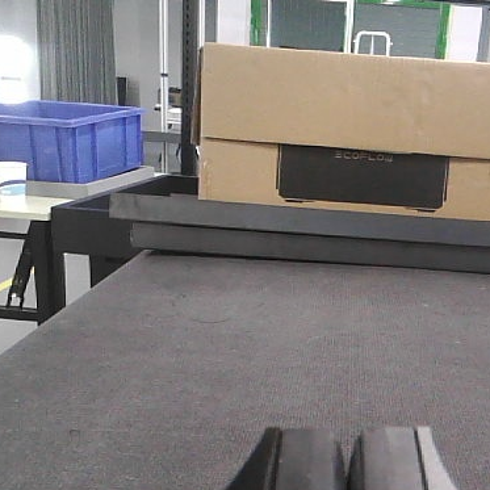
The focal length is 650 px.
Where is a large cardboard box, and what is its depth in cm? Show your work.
Position in the image: (364, 132)
Opposite edges: (356, 210), (368, 56)
Size in pixels = √((368 - 356)² + (210 - 56)²) = 154 px
Real size ≈ 20.6 cm
Distance = focal length · real size / size in pixels = 650 · 20.6 / 154 = 86.9 cm
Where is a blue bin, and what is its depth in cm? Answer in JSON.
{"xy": [42, 138], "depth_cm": 139.2}
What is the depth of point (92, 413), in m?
0.474
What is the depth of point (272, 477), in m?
0.096
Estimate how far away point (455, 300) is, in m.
0.789
